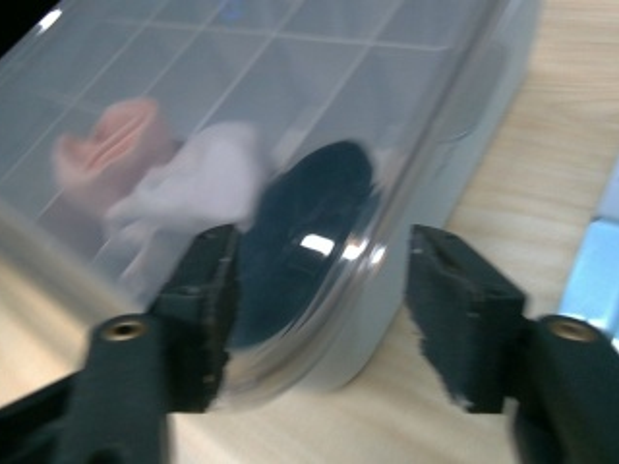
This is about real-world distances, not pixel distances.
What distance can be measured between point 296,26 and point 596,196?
173 mm

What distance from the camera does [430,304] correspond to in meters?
0.087

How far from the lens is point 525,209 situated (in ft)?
0.641

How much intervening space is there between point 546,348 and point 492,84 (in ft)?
0.453

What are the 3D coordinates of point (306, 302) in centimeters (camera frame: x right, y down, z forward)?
(-0.1, 1.9, 11.6)

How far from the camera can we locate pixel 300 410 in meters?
0.180

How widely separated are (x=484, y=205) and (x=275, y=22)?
0.157 metres

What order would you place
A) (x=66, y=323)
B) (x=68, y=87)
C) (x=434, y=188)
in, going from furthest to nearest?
(x=68, y=87)
(x=66, y=323)
(x=434, y=188)

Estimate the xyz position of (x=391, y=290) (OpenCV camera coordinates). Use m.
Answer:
(0.031, 0.022, 0.161)

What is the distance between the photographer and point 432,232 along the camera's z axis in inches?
3.75

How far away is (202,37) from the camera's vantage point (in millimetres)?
263

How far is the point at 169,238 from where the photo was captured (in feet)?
0.519

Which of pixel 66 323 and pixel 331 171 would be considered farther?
pixel 66 323

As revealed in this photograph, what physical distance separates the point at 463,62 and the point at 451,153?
31 mm

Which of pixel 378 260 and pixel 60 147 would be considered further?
pixel 60 147

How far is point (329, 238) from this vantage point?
12.3cm

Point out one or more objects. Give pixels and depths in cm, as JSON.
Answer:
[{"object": "black cloth", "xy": [304, 223], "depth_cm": 12.9}]

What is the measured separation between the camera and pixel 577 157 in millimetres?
201
